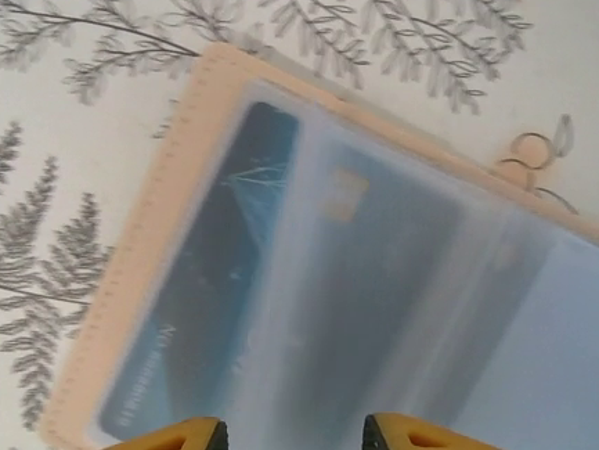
Operator: Tell me the distance from the viewpoint to the card holder at pixel (430, 328). Reply in plain English.
Robot: I'd estimate 0.129 m.
Operator: Using depth, how far is the surface at (287, 276) from the card holder at pixel (430, 328)? Reply in plain English.
Robot: That's roughly 0.036 m.
Operator: Camera-to-surface at (418, 103) range? Reply in plain English.
Robot: Somewhere near 0.129 m.
Operator: What's the distance to the surface at (96, 97) from the camera position? Reply in plain English.
Robot: Looks like 0.133 m.
Operator: If I'm looking through this camera, how far away is the surface at (287, 276)? Reply in plain English.
Robot: Around 0.131 m.
Operator: What's the distance between the surface at (68, 164) and the surface at (96, 97)? Reply in plain English.
Robot: Looks like 0.018 m.
